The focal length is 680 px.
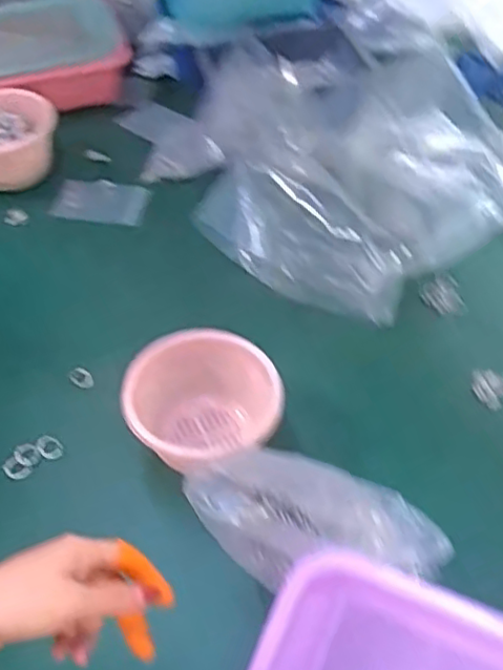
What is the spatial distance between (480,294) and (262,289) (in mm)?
265

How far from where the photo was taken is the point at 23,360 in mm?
969

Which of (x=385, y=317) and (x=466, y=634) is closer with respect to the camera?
(x=466, y=634)

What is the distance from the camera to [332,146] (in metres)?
0.924

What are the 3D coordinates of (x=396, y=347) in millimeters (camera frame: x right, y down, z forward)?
(170, 16, 820)

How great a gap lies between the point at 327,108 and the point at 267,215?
0.659 feet

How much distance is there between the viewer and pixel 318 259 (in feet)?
2.783

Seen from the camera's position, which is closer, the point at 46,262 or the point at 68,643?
the point at 68,643

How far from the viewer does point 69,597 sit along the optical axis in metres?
0.397

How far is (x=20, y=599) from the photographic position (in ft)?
1.274

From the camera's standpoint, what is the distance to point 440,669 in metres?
0.510

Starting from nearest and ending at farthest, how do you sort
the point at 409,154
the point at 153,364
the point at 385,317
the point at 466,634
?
1. the point at 466,634
2. the point at 153,364
3. the point at 385,317
4. the point at 409,154

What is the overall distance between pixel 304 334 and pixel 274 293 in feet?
0.210

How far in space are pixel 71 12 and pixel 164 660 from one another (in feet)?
3.183

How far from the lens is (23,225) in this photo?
0.956 metres

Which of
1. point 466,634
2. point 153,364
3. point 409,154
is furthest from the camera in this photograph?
point 409,154

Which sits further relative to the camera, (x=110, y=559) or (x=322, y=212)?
(x=322, y=212)

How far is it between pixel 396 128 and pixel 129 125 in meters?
0.419

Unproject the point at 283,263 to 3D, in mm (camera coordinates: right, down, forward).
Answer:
(38, -87, 864)

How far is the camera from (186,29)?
111.8 centimetres

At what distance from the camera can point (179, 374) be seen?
710 millimetres

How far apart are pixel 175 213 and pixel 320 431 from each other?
1.219 ft

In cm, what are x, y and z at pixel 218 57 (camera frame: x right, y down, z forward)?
(-5.0, -41.0, 106.8)
